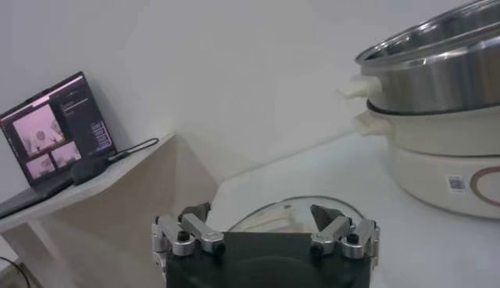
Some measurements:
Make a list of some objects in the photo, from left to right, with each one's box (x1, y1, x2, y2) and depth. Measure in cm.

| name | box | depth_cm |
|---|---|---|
| black laptop | [0, 72, 116, 218] | 75.4 |
| glass pot lid | [228, 196, 364, 233] | 48.2 |
| white electric cooker | [341, 0, 500, 218] | 26.9 |
| stainless steel steamer pot | [356, 0, 500, 115] | 24.8 |

